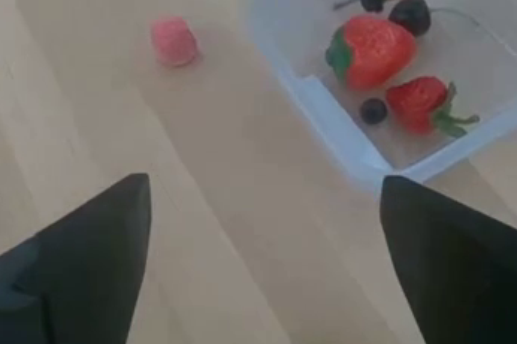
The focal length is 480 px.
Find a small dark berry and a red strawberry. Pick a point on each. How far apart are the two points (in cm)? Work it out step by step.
Small dark berry: pixel (374, 112), depth ≈ 29.7 cm
Red strawberry: pixel (371, 53), depth ≈ 27.9 cm
Gap across the image ≈ 3.5 cm
Depth gap = 29.7 − 27.9 = 1.8 cm
Straight-line distance = √(gap across the image² + depth gap²) = √(3.5² + 1.8²) = 3.9 cm
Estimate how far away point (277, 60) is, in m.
0.234
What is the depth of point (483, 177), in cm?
27.8
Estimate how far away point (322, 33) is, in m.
0.303
